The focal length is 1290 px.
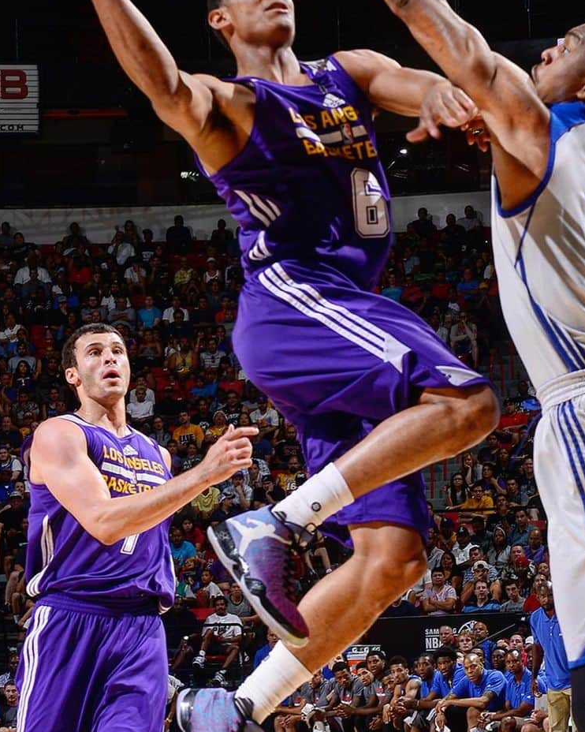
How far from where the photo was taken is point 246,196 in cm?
445

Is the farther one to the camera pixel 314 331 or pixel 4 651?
pixel 4 651

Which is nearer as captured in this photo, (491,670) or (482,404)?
(482,404)

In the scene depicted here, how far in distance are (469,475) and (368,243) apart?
13.4 metres

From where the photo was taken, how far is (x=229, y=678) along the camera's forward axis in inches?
563

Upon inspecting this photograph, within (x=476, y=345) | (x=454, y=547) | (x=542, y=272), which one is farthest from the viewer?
(x=476, y=345)

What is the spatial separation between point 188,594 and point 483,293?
9134 mm

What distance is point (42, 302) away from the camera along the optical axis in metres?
23.3

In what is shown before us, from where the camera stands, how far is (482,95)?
149 inches

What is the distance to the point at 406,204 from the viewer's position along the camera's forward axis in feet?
85.8

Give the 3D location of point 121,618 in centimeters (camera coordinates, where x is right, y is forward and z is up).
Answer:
(-75, 572, -111)

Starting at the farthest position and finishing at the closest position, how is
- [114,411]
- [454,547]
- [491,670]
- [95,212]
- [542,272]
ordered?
[95,212] > [454,547] > [491,670] > [114,411] > [542,272]

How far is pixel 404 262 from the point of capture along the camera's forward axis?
2373 cm

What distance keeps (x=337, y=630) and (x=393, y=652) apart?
10.5 metres

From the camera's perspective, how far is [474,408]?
414 cm

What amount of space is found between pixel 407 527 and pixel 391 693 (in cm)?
1000

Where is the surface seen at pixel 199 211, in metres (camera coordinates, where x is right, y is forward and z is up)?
(-1.92, 26.56, 3.19)

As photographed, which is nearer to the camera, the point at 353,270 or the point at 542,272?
the point at 542,272

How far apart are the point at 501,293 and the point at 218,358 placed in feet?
58.9

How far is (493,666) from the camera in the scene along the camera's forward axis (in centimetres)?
1328

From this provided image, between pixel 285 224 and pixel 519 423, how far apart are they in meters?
15.0

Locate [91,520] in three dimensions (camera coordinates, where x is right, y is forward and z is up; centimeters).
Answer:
(-86, 549, -65)

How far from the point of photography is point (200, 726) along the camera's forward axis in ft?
13.5
